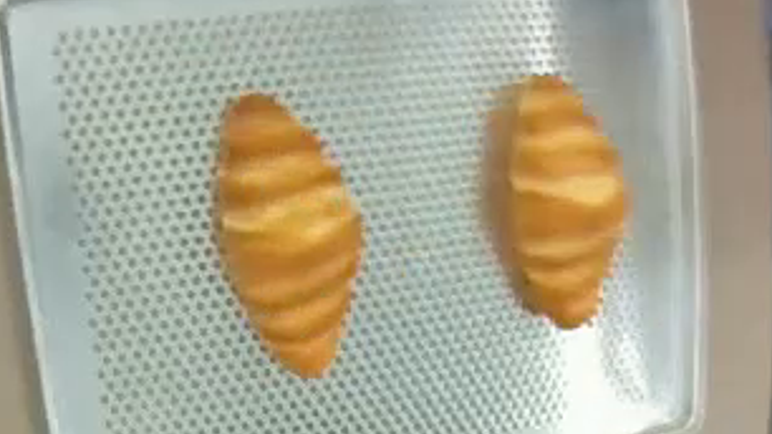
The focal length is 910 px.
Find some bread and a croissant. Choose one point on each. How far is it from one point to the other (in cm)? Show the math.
Bread: at (286, 213), depth ≈ 43.4 cm
Croissant: at (566, 177), depth ≈ 46.8 cm
Offset in the image plane ≈ 15.3 cm
Depth offset = 46.8 - 43.4 = 3.4 cm
Total distance = sqrt(offset in the image plane^2 + depth offset^2) = sqrt(15.3^2 + 3.4^2) = 15.7 cm
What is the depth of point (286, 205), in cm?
43.4
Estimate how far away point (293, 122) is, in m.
0.45
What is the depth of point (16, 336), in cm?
46.1
